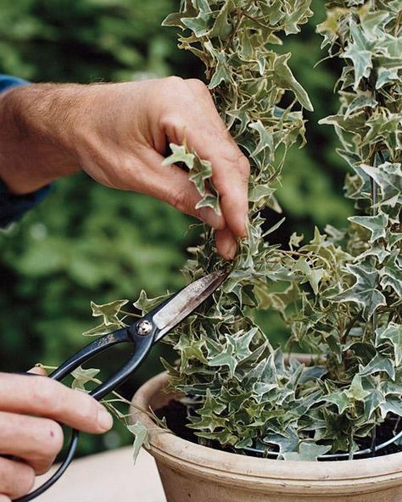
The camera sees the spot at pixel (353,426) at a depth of 68.4 centimetres.
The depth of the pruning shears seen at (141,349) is 67.1 centimetres.
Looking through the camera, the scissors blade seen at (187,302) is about 67.6 centimetres away.
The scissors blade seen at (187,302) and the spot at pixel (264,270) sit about 5.2 centimetres from each other.
